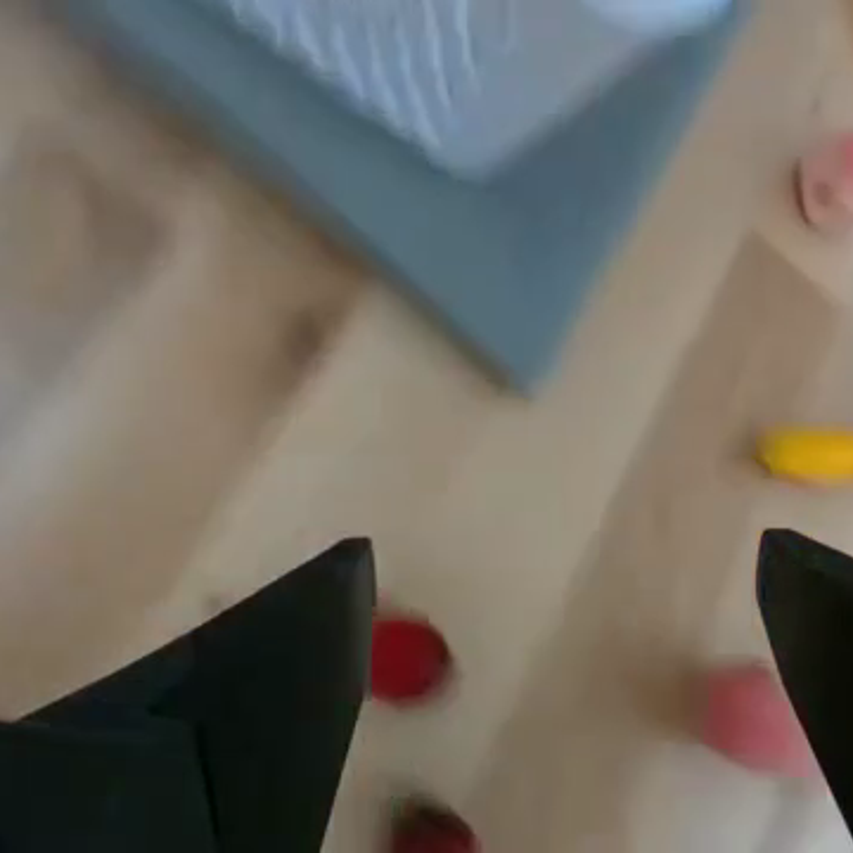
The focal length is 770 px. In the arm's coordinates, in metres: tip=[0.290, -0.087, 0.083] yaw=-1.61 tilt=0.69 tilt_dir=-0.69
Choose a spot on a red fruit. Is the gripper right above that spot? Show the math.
Red fruit: at (408, 655)
Where the gripper would land: (371, 572)
Gap right in the image ≈ 0.005 m
Gap up in the image ≈ -0.019 m
Image right, in the arm's axes = (cos(yaw), sin(yaw)) = (cos(-1.61), sin(-1.61)) = (-0.039, -0.999)
Image up, in the arm's axes = (-sin(yaw), cos(yaw)) = (0.999, -0.039)
Move = gap right · image right + gap up · image up = 0.005 · (-0.039, -0.999) + (-0.019) · (0.999, -0.039) = (-0.019, -0.004) m
New position = tip + move = (0.290, -0.087) + (-0.019, -0.004) = (0.271, -0.091) m
Length of the move = √((-0.019)² + (-0.004)²) = 0.019 m
Lined up (within 0.02 m)? 0.019 < 0.02, so yes
